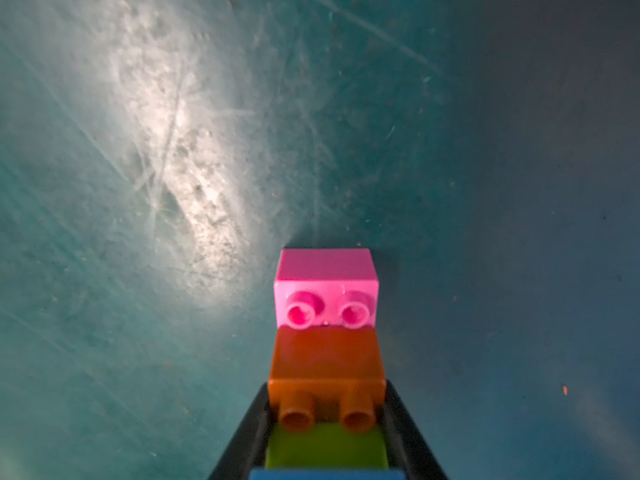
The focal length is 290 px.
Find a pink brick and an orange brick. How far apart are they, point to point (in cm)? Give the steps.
Pink brick: at (325, 281), depth ≈ 8.3 cm
Orange brick: at (327, 377), depth ≈ 7.5 cm
Difference in the image plane ≈ 2.3 cm
Depth difference = 8.3 - 7.5 = 0.8 cm
Distance = √(difference in the image plane² + depth difference²) = √(2.3² + 0.8²) = 2.4 cm
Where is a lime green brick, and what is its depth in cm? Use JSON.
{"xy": [330, 448], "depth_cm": 7.3}
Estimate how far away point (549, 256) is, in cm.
10.4
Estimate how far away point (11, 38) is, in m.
0.074
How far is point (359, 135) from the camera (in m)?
0.085
